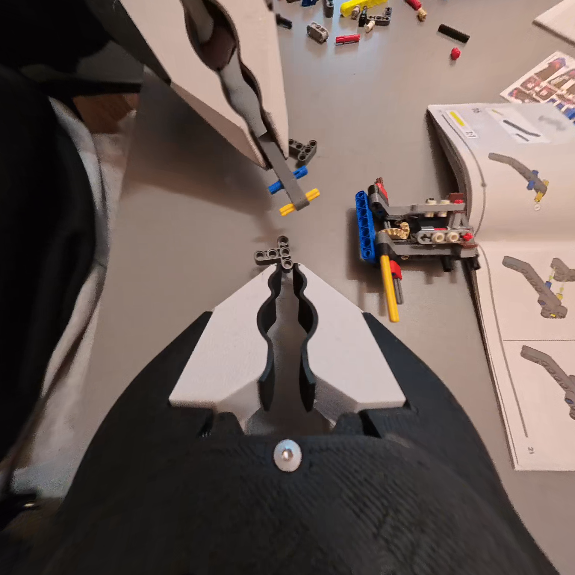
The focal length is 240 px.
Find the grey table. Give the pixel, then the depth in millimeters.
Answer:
[358, 93], 217 millimeters

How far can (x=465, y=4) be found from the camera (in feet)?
0.822

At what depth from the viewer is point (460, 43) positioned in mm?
233

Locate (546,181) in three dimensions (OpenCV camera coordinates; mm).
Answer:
(170, -69, 158)

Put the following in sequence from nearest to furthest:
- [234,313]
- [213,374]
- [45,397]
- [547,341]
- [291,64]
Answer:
[213,374] → [234,313] → [547,341] → [45,397] → [291,64]

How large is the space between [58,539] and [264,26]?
0.193 metres

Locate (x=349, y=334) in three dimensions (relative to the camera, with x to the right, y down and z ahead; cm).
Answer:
(2.2, 1.6, 8.4)

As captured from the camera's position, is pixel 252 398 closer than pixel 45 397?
Yes

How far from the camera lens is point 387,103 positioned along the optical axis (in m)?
0.212

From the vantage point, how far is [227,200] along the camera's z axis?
0.187 meters

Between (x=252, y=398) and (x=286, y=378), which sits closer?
(x=252, y=398)

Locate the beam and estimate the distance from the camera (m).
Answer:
(290, 183), 0.132 m

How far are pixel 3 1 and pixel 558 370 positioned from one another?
46.5cm

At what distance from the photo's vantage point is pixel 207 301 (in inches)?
6.40

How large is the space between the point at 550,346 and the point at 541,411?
0.039 meters

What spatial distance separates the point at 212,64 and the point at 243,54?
0.248 feet

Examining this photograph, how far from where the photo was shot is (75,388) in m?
0.199

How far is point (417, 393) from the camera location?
66mm

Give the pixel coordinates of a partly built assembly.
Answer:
(414,230)

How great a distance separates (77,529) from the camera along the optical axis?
0.043m

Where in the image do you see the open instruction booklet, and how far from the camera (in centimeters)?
(529, 249), 16.1 centimeters
